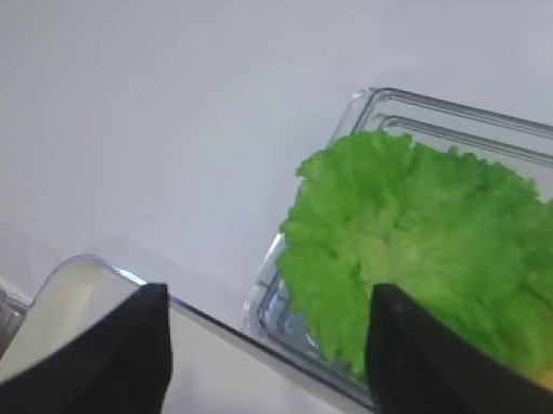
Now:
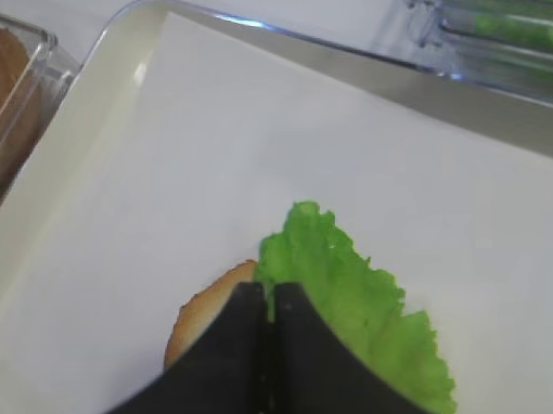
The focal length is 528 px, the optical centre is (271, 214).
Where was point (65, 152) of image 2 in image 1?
hidden
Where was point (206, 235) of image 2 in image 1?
out of view
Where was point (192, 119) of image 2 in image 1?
hidden
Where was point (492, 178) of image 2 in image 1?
out of view
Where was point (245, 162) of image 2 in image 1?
hidden
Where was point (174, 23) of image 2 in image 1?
[103, 274]
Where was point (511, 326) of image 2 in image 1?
out of view
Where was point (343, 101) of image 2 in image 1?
[231, 360]
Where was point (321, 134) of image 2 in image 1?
[214, 388]
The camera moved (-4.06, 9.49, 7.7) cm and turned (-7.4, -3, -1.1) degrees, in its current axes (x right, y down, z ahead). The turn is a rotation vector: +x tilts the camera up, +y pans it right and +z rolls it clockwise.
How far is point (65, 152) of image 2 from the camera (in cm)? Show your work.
In image 1: hidden, so can't triangulate
Depth by eye ≈ 29.0 cm
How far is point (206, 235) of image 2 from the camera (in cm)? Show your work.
In image 1: out of view, so can't triangulate
Depth by eye ≈ 24.7 cm
